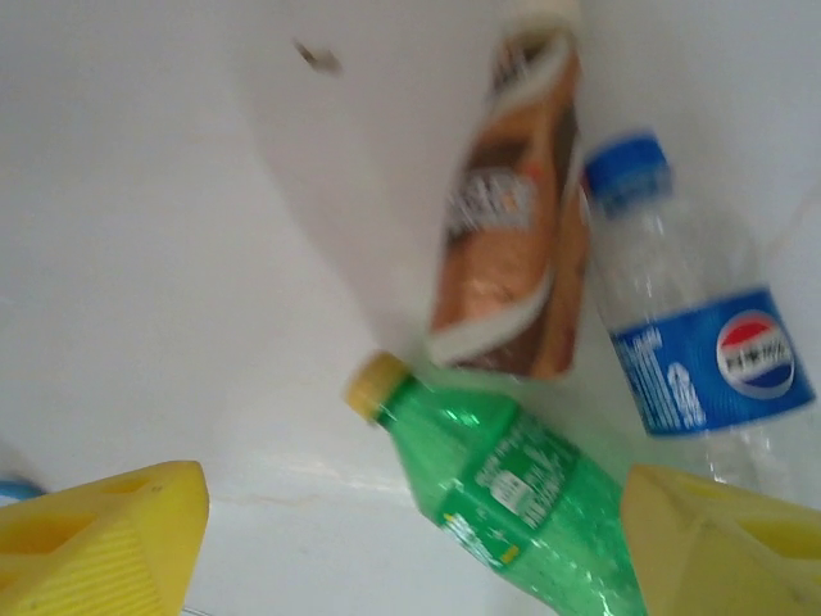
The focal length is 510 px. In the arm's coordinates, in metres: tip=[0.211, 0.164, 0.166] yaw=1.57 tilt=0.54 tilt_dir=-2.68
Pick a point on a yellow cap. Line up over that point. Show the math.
Yellow cap: at (376, 386)
Going straight down, the gripper lands at: (486, 394)
Error right in the image ≈ -0.045 m
Error up in the image ≈ 0.002 m
Image right, in the arm's axes = (cos(yaw), sin(yaw)) = (cos(1.57), sin(1.57)) = (0.001, 1.000)
Image up, in the arm's axes = (-sin(yaw), cos(yaw)) = (-1.000, 0.001)
Move = error right × image right + error up × image up = -0.045 × (0.001, 1.000) + 0.002 × (-1.000, 0.001) = (-0.002, -0.045) m
Target = tip + move = (0.211, 0.164) + (-0.002, -0.045) = (0.209, 0.119) m
Distance to move = √((-0.002)² + (-0.045)²) = 0.045 m
Lined up already (within 0.02 m)? 0.045 ≥ 0.02, so no
